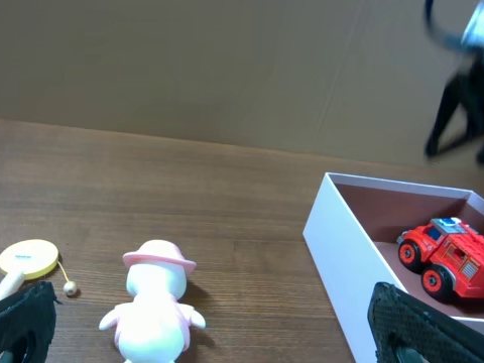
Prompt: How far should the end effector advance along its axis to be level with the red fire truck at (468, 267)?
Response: Close to 18.0 cm.

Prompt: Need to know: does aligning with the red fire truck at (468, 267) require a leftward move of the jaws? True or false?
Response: False.

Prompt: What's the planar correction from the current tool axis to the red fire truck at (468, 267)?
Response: Shift 25.1 cm right and 14.4 cm down.

